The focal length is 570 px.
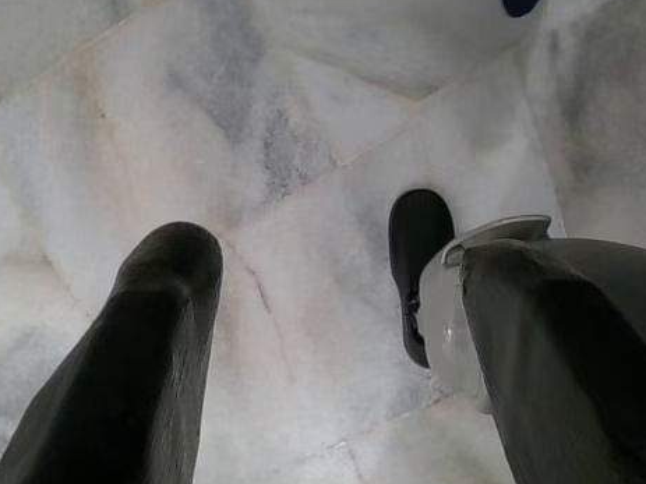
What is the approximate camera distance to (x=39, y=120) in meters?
0.636

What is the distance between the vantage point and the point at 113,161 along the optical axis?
63.6 cm

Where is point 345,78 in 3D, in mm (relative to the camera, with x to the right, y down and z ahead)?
(24, -176, 607)

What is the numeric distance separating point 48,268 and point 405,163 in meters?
0.433

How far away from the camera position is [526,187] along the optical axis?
0.607 metres

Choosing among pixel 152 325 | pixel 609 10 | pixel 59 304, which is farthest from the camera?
pixel 59 304

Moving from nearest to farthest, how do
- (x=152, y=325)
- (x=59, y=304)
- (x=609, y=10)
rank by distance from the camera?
(x=152, y=325) → (x=609, y=10) → (x=59, y=304)

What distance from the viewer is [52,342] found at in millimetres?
667

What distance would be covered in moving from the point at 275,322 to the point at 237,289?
0.057 m

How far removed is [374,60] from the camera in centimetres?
60.2

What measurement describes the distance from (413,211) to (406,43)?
7.02 inches

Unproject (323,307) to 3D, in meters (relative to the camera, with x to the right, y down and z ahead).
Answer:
(0.000, 0.073, 0.638)

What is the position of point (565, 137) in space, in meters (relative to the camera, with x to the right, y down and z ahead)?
(0.254, -0.110, 0.598)

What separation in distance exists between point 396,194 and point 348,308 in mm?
138

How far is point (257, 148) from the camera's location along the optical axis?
623mm

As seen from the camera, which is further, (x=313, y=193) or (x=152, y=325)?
(x=313, y=193)

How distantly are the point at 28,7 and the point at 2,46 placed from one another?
55 mm

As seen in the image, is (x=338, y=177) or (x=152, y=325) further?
(x=338, y=177)

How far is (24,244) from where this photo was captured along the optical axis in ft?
2.153

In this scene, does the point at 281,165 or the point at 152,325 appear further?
the point at 281,165

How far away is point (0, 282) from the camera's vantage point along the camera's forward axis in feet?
2.178

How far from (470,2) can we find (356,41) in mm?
125

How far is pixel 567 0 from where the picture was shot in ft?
1.911
